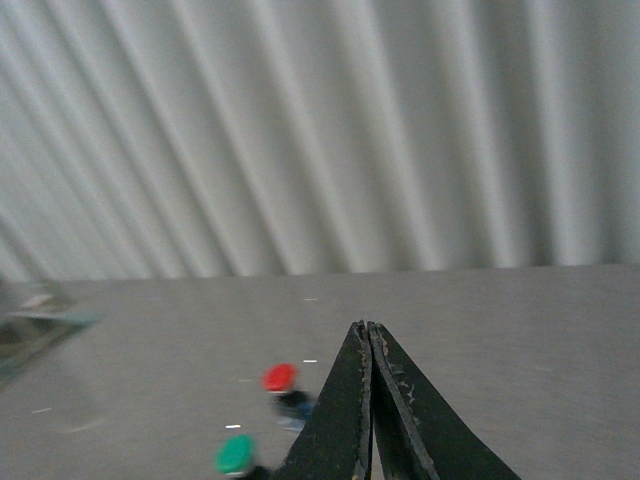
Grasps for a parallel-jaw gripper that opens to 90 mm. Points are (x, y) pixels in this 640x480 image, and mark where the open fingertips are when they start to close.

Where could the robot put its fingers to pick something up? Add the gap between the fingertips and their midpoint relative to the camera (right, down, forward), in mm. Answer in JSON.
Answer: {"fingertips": [[269, 411], [310, 381]], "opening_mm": 57, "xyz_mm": [-34, 173, 453]}

